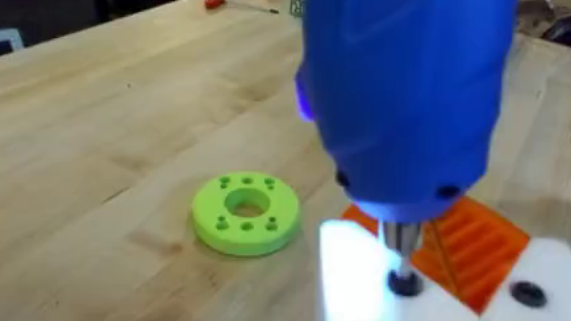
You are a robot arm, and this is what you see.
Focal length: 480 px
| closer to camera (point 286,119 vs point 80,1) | point 286,119 |
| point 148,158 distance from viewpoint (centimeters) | 47.1 |
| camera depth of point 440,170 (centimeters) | 13.2 |
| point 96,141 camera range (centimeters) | 48.7 |
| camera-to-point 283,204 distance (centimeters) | 40.3 |
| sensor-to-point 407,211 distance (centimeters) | 14.0 |
